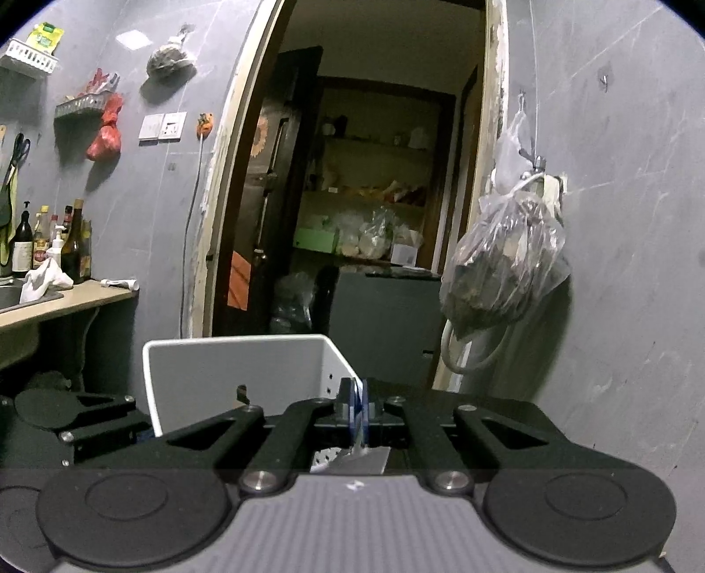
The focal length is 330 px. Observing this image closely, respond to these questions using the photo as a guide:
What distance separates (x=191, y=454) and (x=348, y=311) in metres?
1.14

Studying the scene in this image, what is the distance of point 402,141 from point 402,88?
0.39 metres

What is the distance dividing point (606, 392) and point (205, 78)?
121.3 cm

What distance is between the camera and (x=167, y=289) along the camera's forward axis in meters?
0.84

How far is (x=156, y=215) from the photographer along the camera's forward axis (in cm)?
80.1

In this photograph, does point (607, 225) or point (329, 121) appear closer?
point (607, 225)

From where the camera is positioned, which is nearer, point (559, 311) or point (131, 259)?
point (559, 311)

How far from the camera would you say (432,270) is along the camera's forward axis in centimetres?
192.8

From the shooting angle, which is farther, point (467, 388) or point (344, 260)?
point (344, 260)

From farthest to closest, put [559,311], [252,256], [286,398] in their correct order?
[252,256]
[559,311]
[286,398]

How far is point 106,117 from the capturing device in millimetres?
705

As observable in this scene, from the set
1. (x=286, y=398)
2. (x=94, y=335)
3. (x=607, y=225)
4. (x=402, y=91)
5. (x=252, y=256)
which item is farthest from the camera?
(x=402, y=91)

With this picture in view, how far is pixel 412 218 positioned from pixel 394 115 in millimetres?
723

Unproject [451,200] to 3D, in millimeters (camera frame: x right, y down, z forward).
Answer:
(558, -641, 1827)

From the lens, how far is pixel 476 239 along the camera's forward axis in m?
0.52

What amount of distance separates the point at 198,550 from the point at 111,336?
1.17 meters

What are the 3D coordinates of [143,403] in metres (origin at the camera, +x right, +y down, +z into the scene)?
(-0.728, 0.326, 0.904)

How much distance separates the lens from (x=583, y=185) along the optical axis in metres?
0.49

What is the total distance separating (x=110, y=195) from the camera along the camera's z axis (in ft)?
2.60

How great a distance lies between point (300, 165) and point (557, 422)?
173.9 centimetres

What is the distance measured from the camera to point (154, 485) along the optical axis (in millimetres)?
47

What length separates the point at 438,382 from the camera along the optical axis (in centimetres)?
89.5

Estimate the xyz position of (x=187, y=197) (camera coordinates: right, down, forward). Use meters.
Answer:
(-0.479, -0.310, 0.792)
